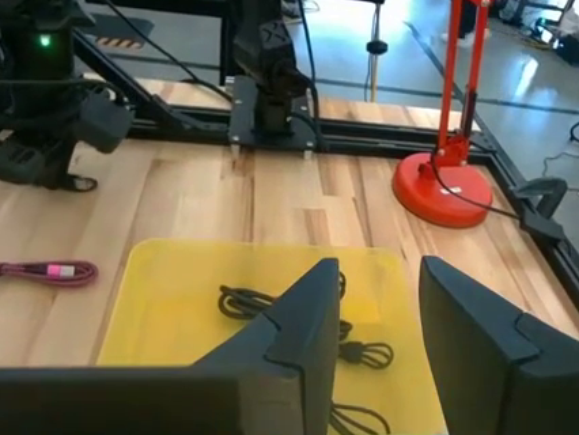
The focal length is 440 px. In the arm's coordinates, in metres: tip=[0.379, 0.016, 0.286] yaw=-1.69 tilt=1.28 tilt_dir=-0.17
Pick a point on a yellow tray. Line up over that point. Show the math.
Yellow tray: at (169, 324)
Going straight down, the gripper lands: below the image
Gap right in the image ≈ -0.124 m
Gap up in the image ≈ 0.180 m
Image right, in the arm's axes = (cos(yaw), sin(yaw)) = (cos(-1.69), sin(-1.69)) = (-0.119, -0.993)
Image up, in the arm's axes = (-sin(yaw), cos(yaw)) = (0.993, -0.119)
Move = gap right · image right + gap up · image up = -0.124 · (-0.119, -0.993) + 0.180 · (0.993, -0.119) = (0.193, 0.102) m
New position = tip + move = (0.379, 0.016) + (0.193, 0.102) = (0.572, 0.118) m
Distance to move = √(0.193² + 0.102²) = 0.218 m
Lined up before the move (within 0.02 m)? 0.218 ≥ 0.02, so no
